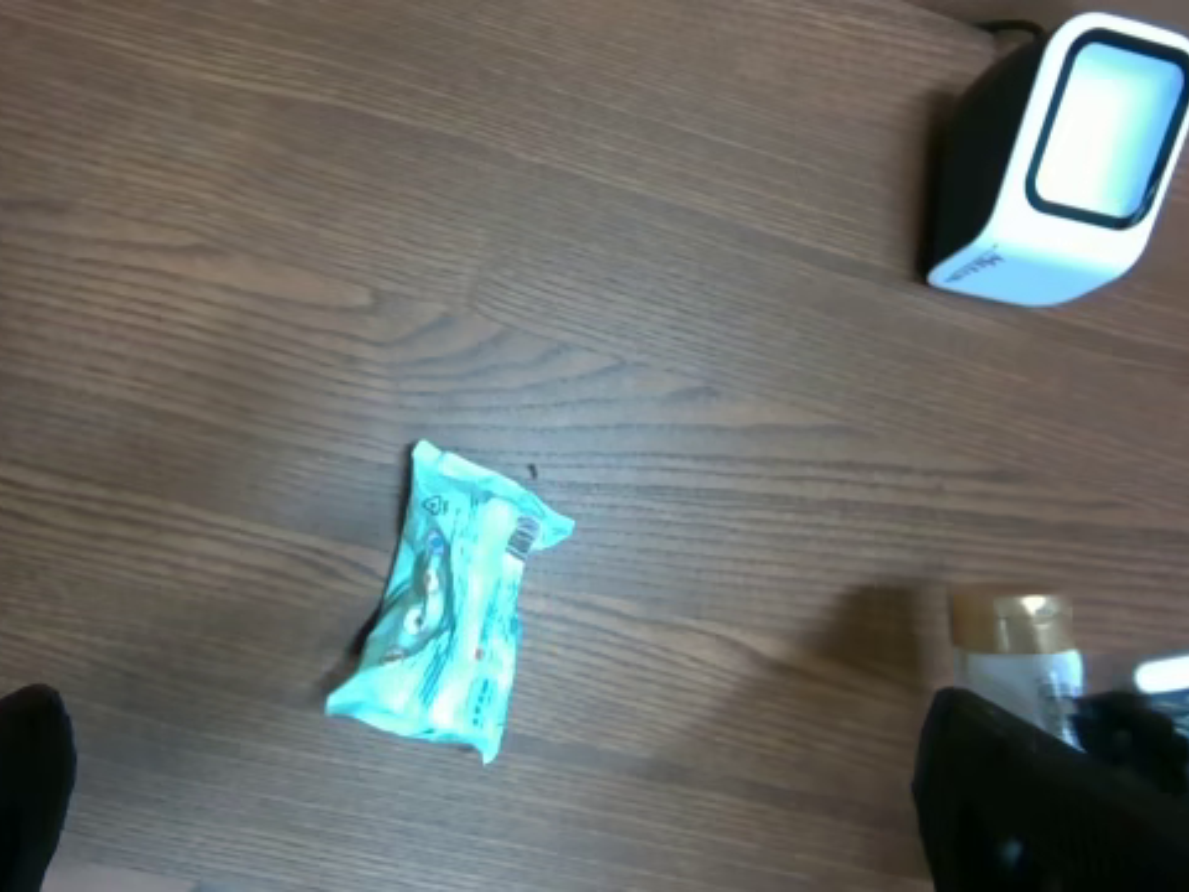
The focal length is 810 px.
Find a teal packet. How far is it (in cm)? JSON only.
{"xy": [424, 692], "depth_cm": 34.8}
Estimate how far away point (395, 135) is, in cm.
40.2
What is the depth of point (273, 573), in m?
0.372
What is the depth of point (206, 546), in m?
0.368
